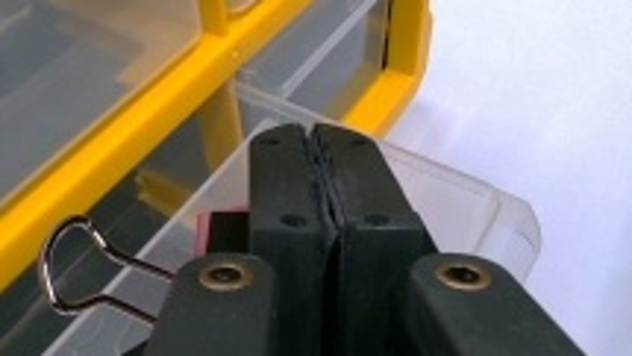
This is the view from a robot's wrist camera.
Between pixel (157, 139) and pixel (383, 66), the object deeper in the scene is pixel (383, 66).
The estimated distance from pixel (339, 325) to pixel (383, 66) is 0.245 metres.
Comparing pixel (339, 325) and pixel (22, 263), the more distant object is pixel (22, 263).
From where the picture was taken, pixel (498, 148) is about 0.318 metres away.
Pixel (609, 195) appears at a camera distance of 0.297 metres.
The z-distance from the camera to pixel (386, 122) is 0.310 metres.
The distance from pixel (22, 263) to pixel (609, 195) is 0.253 metres.
